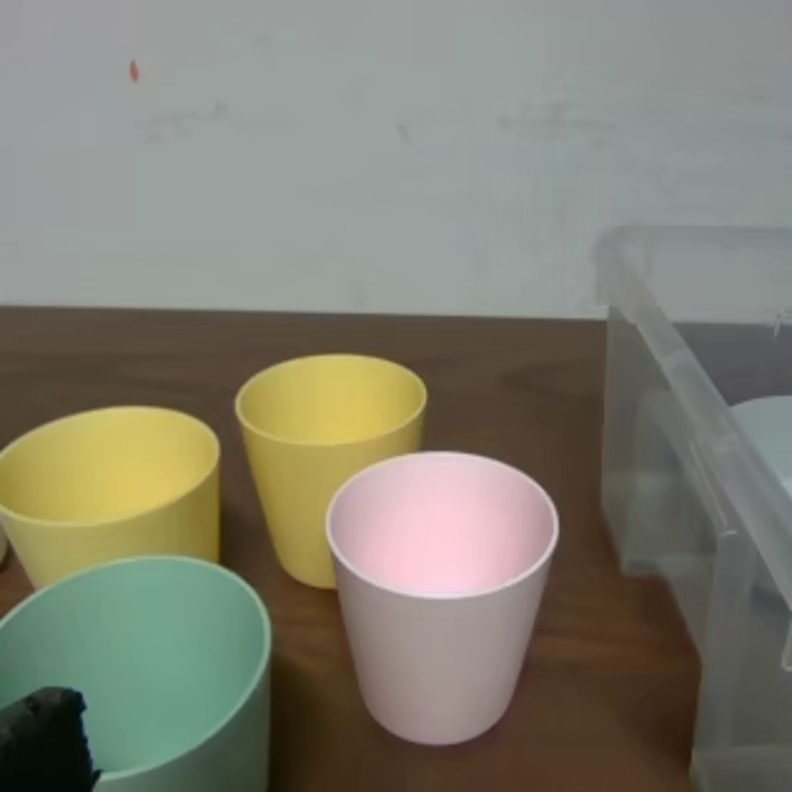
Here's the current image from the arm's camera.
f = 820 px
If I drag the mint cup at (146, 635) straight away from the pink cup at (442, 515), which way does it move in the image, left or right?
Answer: Left
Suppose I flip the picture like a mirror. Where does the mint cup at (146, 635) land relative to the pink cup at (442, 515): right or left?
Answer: Right
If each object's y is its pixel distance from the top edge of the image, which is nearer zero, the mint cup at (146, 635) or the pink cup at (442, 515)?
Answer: The pink cup
